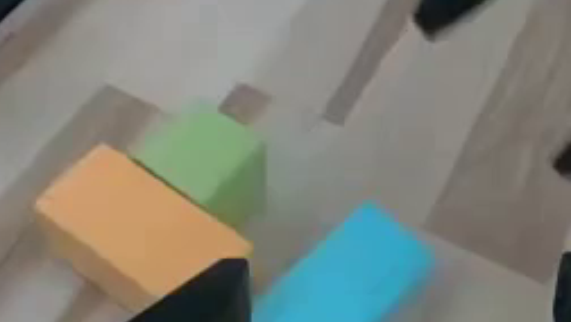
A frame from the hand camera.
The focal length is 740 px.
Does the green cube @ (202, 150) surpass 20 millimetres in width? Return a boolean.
True
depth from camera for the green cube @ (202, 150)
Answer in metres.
It's roughly 0.230 metres from the lens.
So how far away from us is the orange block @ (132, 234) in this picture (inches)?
I'd estimate 8.3 inches.
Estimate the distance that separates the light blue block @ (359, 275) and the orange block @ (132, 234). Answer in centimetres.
6.8 centimetres or so.
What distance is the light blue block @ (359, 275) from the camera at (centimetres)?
22.6 centimetres or so.
